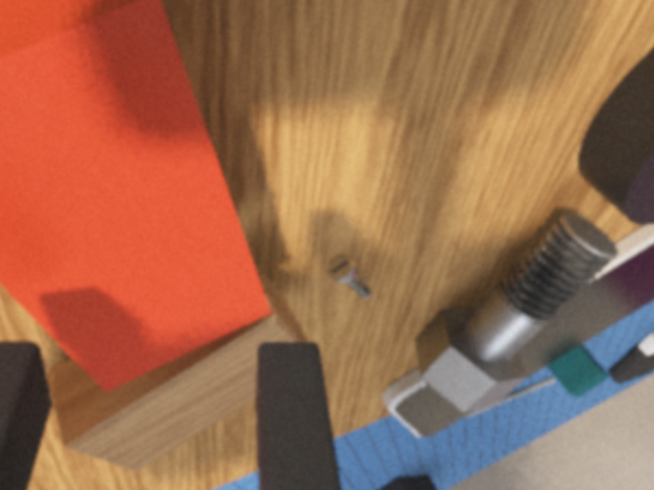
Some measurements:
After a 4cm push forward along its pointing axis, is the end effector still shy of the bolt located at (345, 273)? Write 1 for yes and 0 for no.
1

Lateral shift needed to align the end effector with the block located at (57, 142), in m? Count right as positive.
-0.011

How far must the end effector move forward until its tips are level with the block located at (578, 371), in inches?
6.1

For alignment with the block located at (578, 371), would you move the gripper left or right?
right

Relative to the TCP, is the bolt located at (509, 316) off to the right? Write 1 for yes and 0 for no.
1

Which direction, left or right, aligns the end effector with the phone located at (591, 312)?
right

